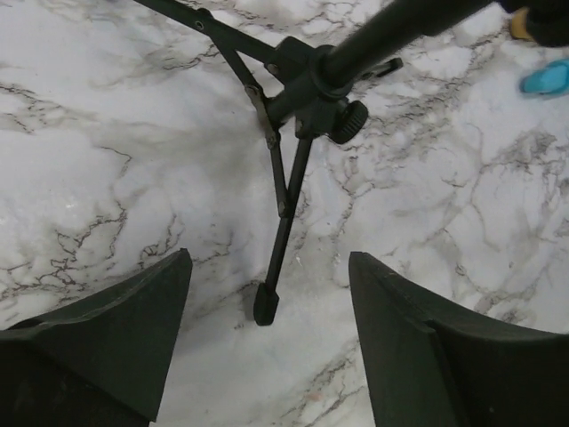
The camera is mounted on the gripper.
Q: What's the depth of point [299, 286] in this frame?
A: 21.0 cm.
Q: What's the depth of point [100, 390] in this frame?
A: 7.6 cm.
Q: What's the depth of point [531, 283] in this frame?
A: 32.2 cm.
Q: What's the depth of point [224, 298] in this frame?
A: 18.9 cm.
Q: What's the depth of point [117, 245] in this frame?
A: 16.6 cm.
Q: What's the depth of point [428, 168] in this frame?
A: 26.6 cm.
